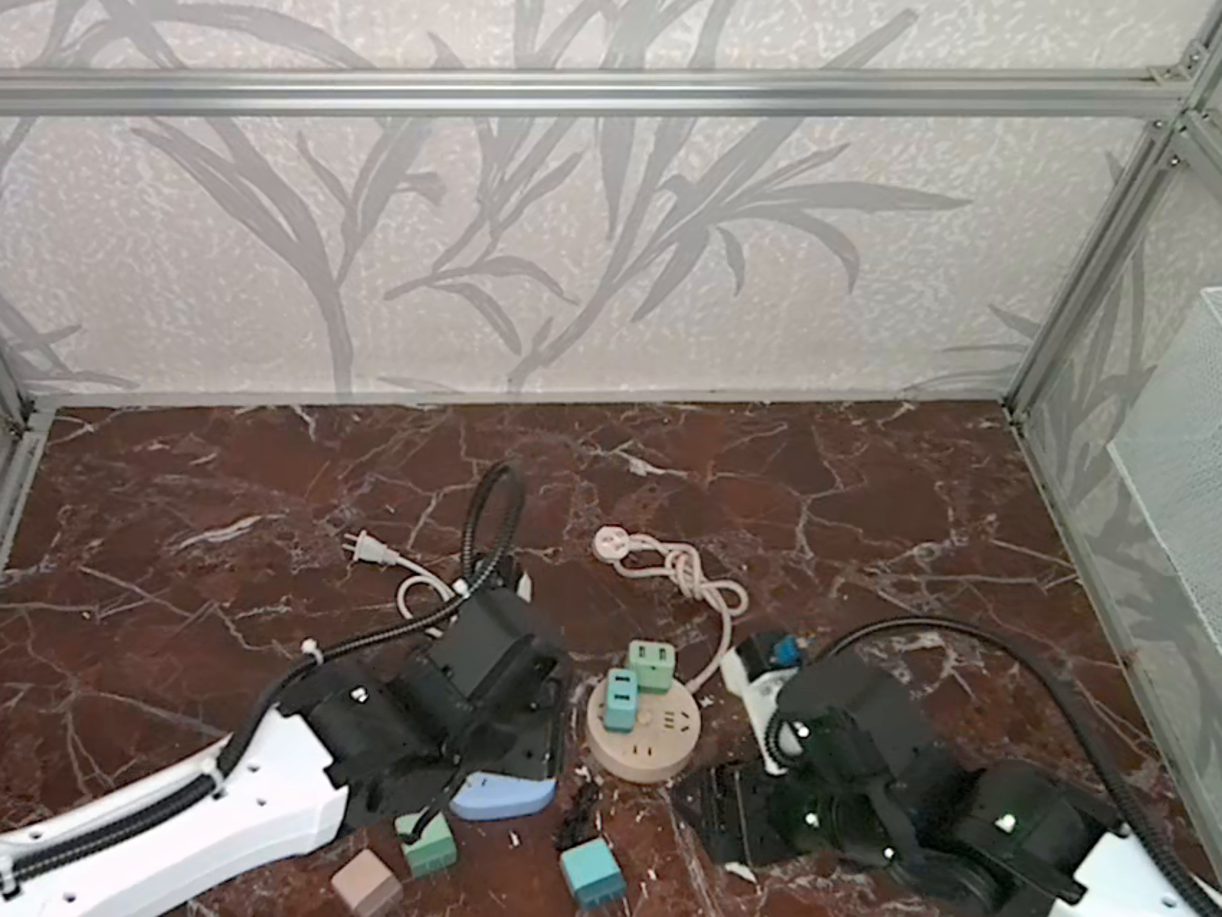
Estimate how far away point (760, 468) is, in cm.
118.6
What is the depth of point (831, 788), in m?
0.613
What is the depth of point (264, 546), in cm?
111.3
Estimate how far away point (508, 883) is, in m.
0.885
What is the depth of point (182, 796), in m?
0.489
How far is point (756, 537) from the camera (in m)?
1.124
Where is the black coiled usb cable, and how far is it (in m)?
(583, 819), 0.907 m
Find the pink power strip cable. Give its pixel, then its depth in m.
(636, 557), 1.096 m
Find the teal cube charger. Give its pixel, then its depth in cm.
(596, 880), 86.2 cm
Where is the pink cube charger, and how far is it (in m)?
(367, 888), 0.854 m
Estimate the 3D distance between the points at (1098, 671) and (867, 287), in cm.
46.1
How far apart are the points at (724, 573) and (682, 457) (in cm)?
16.6
